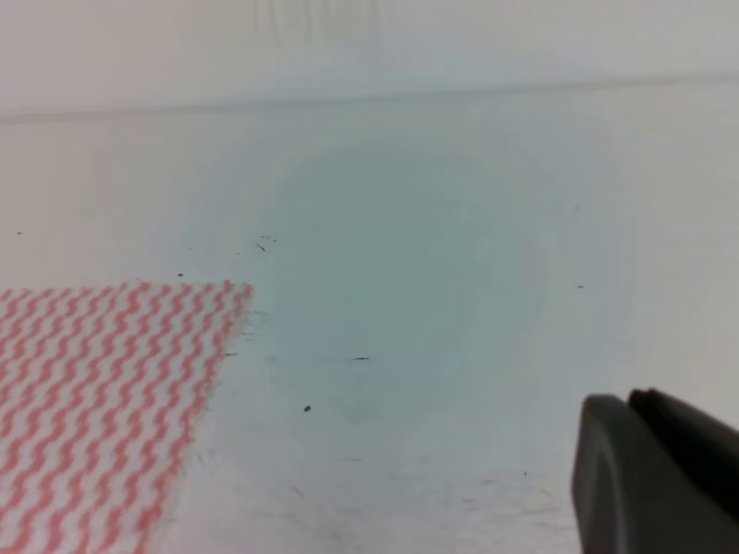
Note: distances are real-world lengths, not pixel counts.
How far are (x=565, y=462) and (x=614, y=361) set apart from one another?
64mm

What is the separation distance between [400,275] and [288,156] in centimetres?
16.2

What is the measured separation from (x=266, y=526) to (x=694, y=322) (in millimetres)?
219

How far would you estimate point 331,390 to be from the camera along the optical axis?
1.085ft

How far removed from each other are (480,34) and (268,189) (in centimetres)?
19.0

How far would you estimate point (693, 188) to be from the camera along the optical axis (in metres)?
0.42

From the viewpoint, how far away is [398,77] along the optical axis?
53.0 cm

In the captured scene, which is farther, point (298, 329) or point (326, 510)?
point (298, 329)

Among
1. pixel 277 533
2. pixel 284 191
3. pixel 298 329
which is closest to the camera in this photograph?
pixel 277 533

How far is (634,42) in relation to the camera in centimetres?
50.0

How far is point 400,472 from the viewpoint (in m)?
0.29

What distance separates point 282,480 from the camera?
11.59 inches

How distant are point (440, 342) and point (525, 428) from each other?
0.215 feet

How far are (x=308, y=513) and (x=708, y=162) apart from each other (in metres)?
0.33

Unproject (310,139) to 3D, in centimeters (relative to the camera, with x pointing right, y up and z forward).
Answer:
(-3.4, 11.7, 51.8)

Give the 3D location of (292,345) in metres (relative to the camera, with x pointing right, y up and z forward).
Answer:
(-0.032, -0.025, 0.356)

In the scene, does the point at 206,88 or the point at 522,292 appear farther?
the point at 206,88

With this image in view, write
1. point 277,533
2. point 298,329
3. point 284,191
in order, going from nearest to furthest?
1. point 277,533
2. point 298,329
3. point 284,191

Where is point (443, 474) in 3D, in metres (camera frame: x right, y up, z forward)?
(0.036, -0.073, 0.287)

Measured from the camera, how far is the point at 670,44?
49.9cm

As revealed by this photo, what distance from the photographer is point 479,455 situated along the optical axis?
0.960 ft

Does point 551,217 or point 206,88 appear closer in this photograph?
point 551,217

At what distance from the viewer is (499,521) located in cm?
26.7
